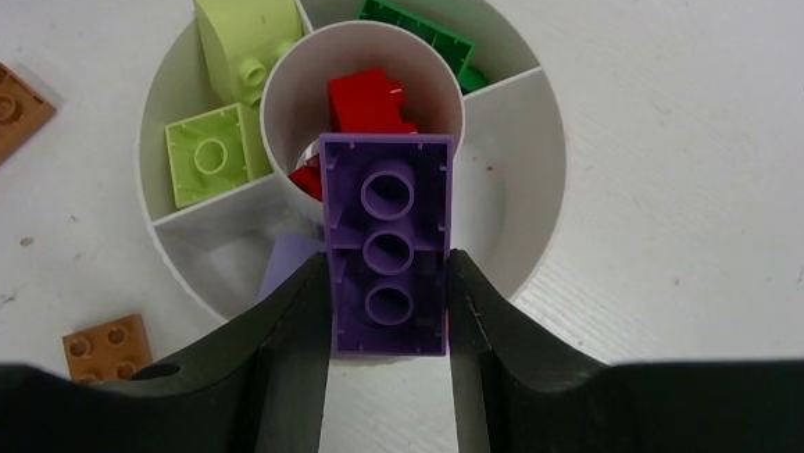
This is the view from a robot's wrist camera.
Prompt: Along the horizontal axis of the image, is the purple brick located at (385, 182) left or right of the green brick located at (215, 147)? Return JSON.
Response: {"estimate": "right"}

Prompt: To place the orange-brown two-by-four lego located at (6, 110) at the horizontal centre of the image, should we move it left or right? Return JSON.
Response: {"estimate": "right"}

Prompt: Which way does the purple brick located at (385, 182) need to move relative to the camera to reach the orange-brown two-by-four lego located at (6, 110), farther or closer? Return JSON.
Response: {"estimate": "farther"}

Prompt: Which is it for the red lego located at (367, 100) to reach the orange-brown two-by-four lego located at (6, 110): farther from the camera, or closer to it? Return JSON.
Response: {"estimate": "farther"}

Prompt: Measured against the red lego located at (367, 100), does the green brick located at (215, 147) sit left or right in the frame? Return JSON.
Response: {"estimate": "left"}

